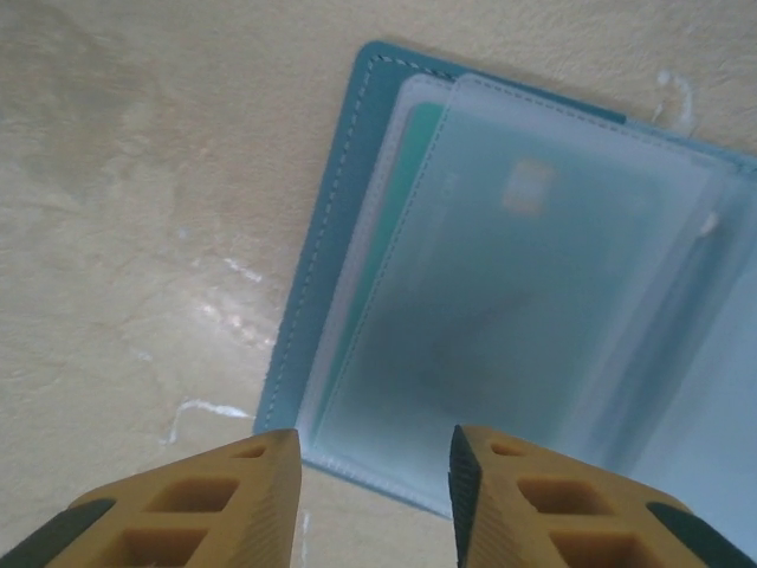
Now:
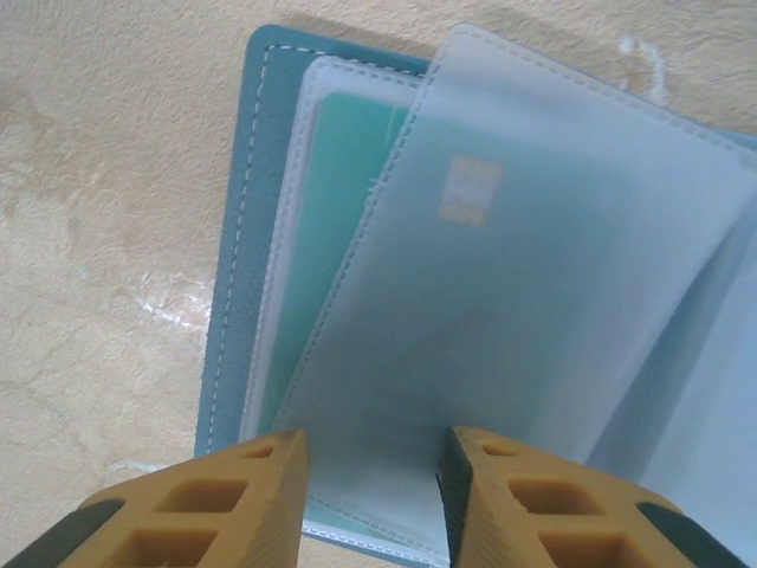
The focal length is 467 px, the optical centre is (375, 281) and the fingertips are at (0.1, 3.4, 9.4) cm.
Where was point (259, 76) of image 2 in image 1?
[363, 80]
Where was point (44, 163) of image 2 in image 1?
[161, 137]
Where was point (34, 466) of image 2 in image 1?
[114, 400]
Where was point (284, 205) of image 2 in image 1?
[373, 187]
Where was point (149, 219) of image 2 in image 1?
[245, 190]
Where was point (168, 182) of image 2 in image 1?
[266, 161]
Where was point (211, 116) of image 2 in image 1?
[310, 108]
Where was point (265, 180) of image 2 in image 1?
[358, 164]
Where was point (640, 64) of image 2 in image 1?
[674, 94]
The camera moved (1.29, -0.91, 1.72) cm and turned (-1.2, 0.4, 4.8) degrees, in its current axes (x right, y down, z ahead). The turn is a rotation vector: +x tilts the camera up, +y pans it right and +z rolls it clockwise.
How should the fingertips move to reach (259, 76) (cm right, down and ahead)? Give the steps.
Same point in image 1: (363, 80)
Lens distortion: small
Without the rotation = (363, 80) rotated by (1.2, -0.4, -4.8) degrees = (342, 70)
Shift in x = 342 - 259 = 83 px
Pixels from centre = 342 - 375 = -33 px
Depth = (focal length × move right - pixels from centre × move ahead) / shift = (467 × 1.29 - (-33) × 1.72) / 83 = (602.43 - (-56.76)) / 83 = 659.19 / 83 = 7.9 cm
Right of the camera = (x - centre x) × depth / focal length = (259 - 375) × 7.9 / 467 = -2.0 cm
Down from the camera = (y - centre y) × depth / focal length = (76 - 281) × 7.9 / 467 = -3.5 cm
Offset = (right, down, depth) - fingertips = (-2.0, -3.5, 7.9) - (0.1, 3.4, 9.4) = (-2.1, -6.9, -1.5) cm
Is that point where the fingertips would close? no
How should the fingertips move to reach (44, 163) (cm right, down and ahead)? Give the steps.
Same point in image 1: (161, 137)
Lens distortion: small
Without the rotation = (161, 137) rotated by (1.2, -0.4, -4.8) degrees = (144, 145)
Shift in x = 144 - 44 = 100 px
Pixels from centre = 144 - 375 = -231 px
Depth = (focal length × move right - pixels from centre × move ahead) / shift = (467 × 1.29 - (-231) × 1.72) / 100 = (602.43 - (-397.32)) / 100 = 999.75 / 100 = 10.0 cm
Right of the camera = (x - centre x) × depth / focal length = (44 - 375) × 10.0 / 467 = -7.1 cm
Down from the camera = (y - centre y) × depth / focal length = (163 - 281) × 10.0 / 467 = -2.5 cm
Offset = (right, down, depth) - fingertips = (-7.1, -2.5, 10.0) - (0.1, 3.4, 9.4) = (-7.2, -5.9, 0.6) cm
Is that point where the fingertips would close? no
